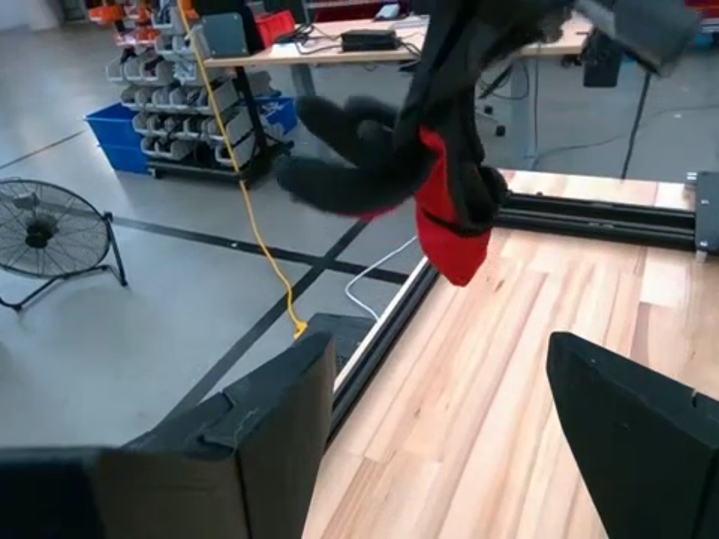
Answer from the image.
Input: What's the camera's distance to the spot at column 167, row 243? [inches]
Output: 106.0 in
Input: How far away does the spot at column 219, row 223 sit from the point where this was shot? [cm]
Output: 275.9 cm
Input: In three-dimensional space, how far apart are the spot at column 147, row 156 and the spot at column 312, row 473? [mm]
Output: 3663 mm
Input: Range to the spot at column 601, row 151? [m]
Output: 2.613 m
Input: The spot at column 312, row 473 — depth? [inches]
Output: 3.6 in
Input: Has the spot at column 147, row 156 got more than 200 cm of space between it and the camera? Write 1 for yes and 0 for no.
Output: 1
